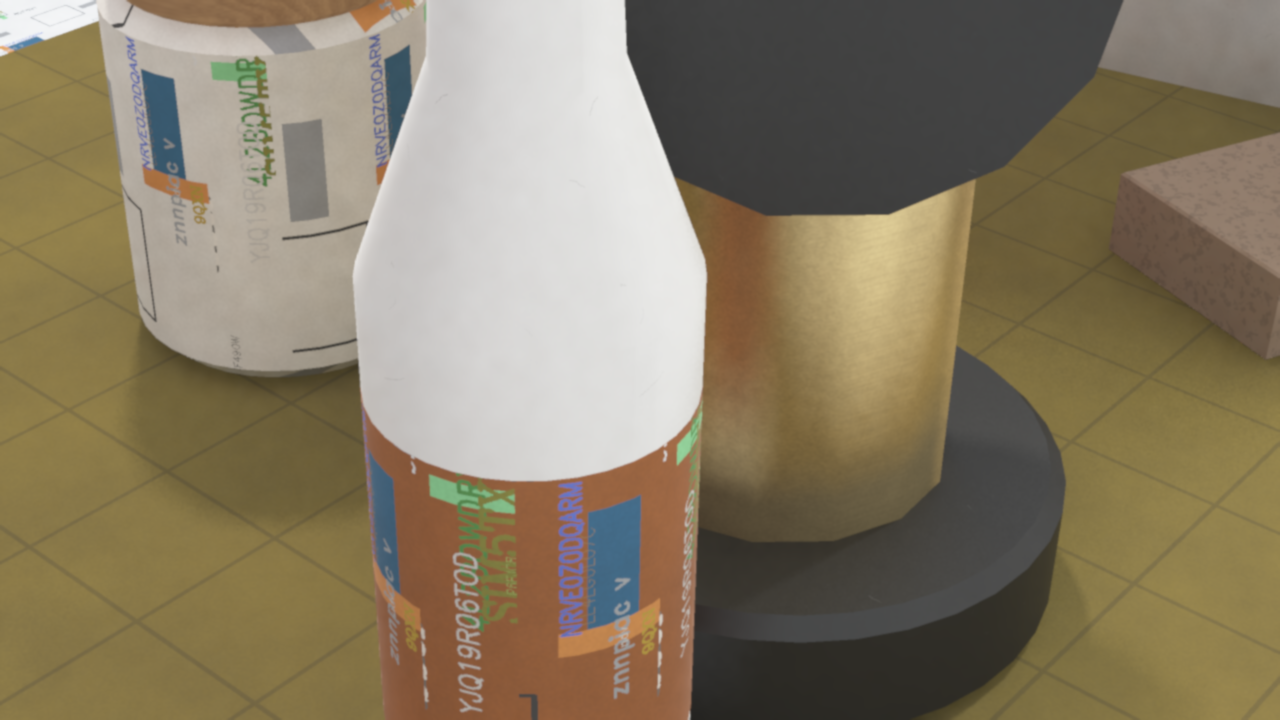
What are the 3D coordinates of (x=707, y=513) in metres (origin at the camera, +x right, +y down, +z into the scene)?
(0.015, 0.034, 0.450)

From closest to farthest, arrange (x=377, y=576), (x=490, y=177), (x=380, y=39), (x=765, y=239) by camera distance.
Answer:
1. (x=490, y=177)
2. (x=377, y=576)
3. (x=765, y=239)
4. (x=380, y=39)

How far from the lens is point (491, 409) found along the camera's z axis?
32.5cm

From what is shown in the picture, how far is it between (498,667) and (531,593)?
0.72 inches

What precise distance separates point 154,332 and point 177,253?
0.118 ft

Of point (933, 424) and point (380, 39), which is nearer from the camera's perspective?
point (933, 424)

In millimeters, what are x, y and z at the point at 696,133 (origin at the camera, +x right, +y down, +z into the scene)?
(10, -42, 374)

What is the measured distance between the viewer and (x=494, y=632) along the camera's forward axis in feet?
1.15

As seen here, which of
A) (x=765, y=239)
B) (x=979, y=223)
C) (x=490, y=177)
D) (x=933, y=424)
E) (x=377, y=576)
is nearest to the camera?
(x=490, y=177)

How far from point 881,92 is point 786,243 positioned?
47mm

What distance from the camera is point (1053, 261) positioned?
625mm

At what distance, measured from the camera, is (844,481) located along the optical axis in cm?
44.1

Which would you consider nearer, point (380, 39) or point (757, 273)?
point (757, 273)

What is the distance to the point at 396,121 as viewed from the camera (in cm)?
53.6

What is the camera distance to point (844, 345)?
0.42 m

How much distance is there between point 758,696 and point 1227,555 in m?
0.14

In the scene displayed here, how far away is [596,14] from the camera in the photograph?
1.010 ft

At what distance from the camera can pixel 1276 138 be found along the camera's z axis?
63.6 centimetres

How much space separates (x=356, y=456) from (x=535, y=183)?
234 millimetres

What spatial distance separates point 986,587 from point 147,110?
247 mm

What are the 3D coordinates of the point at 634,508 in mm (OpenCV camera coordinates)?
(-1, 25, 342)

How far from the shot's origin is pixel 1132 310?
1.972 feet

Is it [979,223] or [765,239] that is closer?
[765,239]
